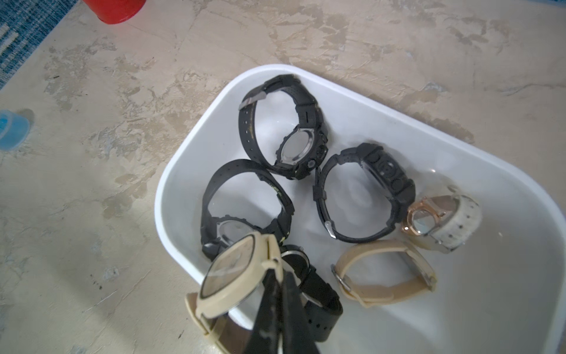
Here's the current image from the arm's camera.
### After turning the picture upside down, would the tan watch at (372, 295) end up nearer the bottom edge than the small white-strapped watch at (443, 219)? Return JSON.
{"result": "no"}

### Splitting the image down the middle and listing items per half, on which half's list, left or right, does the tan watch at (372, 295) appear? Return JSON.
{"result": "right"}

